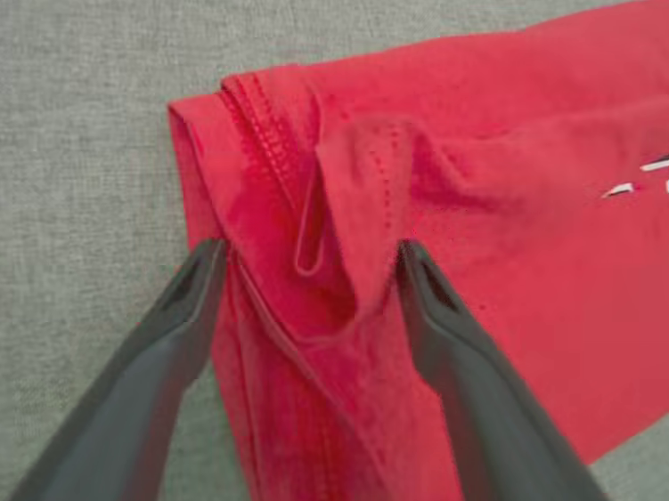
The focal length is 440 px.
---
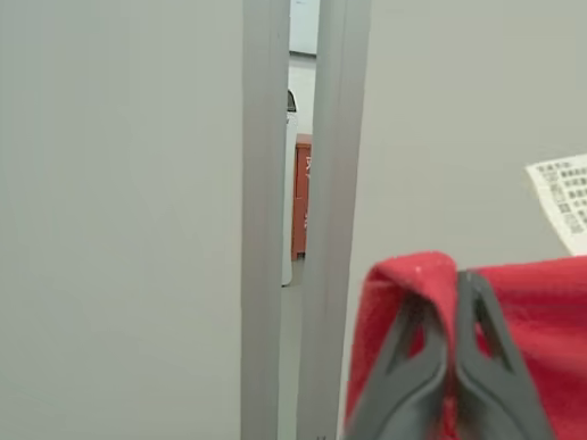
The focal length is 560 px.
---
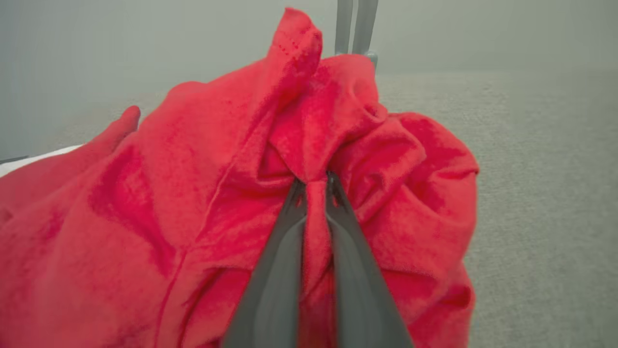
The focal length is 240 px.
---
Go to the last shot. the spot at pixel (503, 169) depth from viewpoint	183 mm
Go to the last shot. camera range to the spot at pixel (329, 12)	460 mm
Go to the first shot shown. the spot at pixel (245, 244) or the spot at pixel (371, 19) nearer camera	the spot at pixel (245, 244)
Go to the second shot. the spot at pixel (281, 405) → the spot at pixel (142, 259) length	173 mm
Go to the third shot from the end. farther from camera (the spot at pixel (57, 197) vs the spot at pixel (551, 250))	the spot at pixel (551, 250)
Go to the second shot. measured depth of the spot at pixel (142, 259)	436 mm
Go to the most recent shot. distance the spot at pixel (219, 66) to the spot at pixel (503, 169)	533 mm
